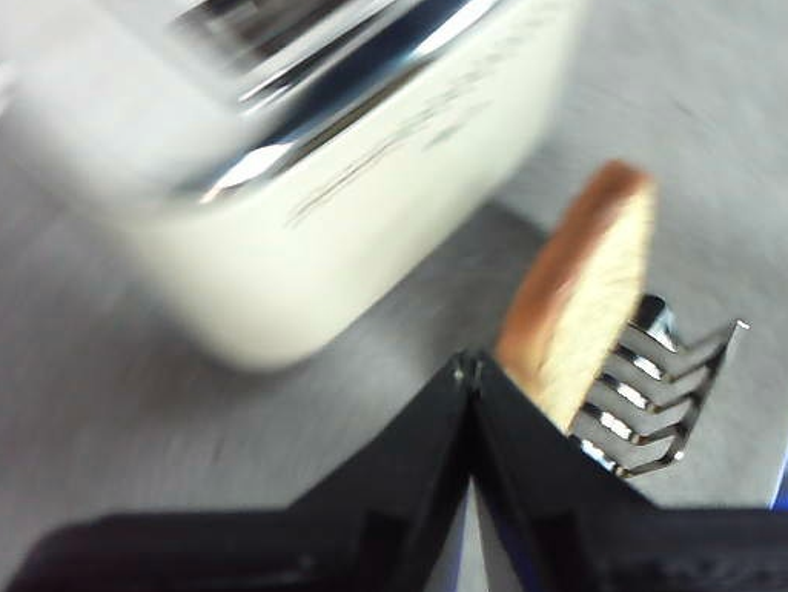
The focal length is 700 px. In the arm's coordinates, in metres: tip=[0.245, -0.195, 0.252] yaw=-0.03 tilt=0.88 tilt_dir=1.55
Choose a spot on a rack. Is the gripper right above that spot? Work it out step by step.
Rack: at (659, 377)
Where the gripper would land: (478, 551)
Gap right in the picture ≈ 0.100 m
Gap up in the picture ≈ 0.086 m
Picture right, in the arm's axes = (cos(yaw), sin(yaw)) = (cos(-0.03), sin(-0.03)) = (1.000, -0.030)
Picture up, in the arm's axes = (-sin(yaw), cos(yaw)) = (0.030, 1.000)
Move = gap right × picture right + gap up × picture up = 0.100 × (1.000, -0.030) + 0.086 × (0.030, 1.000) = (0.103, 0.083) m
Target = tip + move = (0.245, -0.195) + (0.103, 0.083) = (0.348, -0.112) m
Distance to move = √(0.103² + 0.083²) = 0.132 m
Lined up (within 0.02 m)? 0.132 ≥ 0.02, so no
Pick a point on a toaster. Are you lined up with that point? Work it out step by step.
Toaster: at (320, 156)
Where the gripper would land: (478, 551)
Gap right in the picture ≈ -0.052 m
Gap up in the picture ≈ 0.105 m
Picture right, in the arm's axes = (cos(yaw), sin(yaw)) = (cos(-0.03), sin(-0.03)) = (1.000, -0.030)
Picture up, in the arm's axes = (-sin(yaw), cos(yaw)) = (0.030, 1.000)
Move = gap right × picture right + gap up × picture up = -0.052 × (1.000, -0.030) + 0.105 × (0.030, 1.000) = (-0.049, 0.107) m
Target = tip + move = (0.245, -0.195) + (-0.049, 0.107) = (0.196, -0.088) m
Distance to move = √((-0.049)² + 0.107²) = 0.118 m
Lined up (within 0.02 m)? 0.118 ≥ 0.02, so no
